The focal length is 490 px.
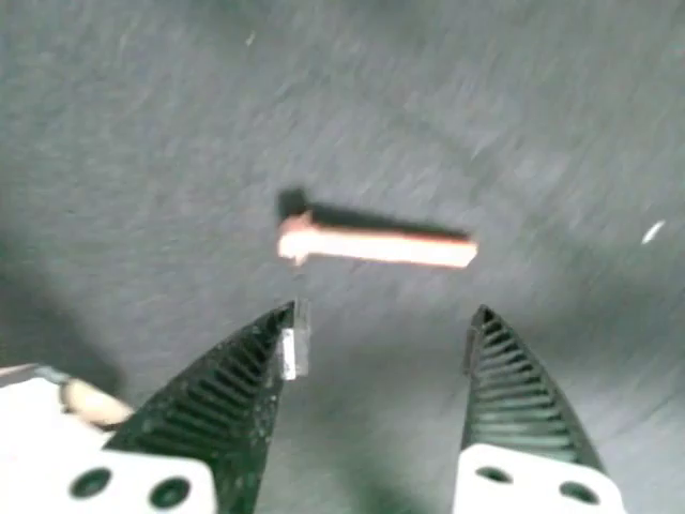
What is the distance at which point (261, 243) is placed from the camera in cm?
19.4

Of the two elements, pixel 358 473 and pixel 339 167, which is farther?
pixel 358 473

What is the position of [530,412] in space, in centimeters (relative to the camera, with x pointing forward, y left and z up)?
(9.0, -3.7, -3.0)

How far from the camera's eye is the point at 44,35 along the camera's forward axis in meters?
0.163

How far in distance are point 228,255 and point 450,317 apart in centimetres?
9.5

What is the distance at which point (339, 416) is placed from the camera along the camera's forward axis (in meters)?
0.243

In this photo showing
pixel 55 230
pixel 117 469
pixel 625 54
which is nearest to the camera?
pixel 117 469

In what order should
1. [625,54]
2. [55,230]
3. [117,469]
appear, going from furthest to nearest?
[55,230], [625,54], [117,469]

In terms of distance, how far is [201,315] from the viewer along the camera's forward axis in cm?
21.8

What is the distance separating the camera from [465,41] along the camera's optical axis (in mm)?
149

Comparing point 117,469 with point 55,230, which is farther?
point 55,230

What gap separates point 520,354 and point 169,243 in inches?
5.72

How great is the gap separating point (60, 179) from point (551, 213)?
7.35 inches

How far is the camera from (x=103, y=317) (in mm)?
227

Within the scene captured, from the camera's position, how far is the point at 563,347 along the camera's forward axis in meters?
0.206

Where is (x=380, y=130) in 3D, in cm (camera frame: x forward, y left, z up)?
(16.5, -1.6, 4.1)

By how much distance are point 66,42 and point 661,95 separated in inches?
7.65

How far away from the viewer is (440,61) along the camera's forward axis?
15.3cm

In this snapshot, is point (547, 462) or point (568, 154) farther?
point (568, 154)

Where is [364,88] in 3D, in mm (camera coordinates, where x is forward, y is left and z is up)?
(159, -10, 53)

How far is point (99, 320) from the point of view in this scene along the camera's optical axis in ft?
0.750

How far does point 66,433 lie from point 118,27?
225 mm

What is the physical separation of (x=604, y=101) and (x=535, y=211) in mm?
42
